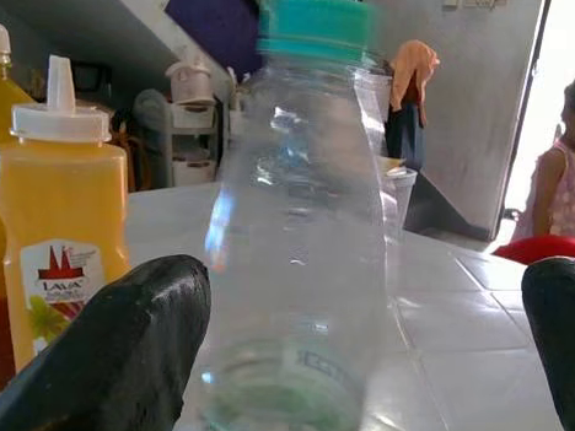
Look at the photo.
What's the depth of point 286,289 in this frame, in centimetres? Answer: 13.8 cm
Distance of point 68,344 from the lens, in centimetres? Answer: 6.5 cm
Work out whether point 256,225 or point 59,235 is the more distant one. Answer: Point 59,235
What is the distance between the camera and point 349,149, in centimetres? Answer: 13.6 cm
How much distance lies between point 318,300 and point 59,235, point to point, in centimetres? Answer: 13.0 cm
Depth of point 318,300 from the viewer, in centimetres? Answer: 14.1 cm
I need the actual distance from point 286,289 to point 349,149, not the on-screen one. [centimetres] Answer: 4.2 cm
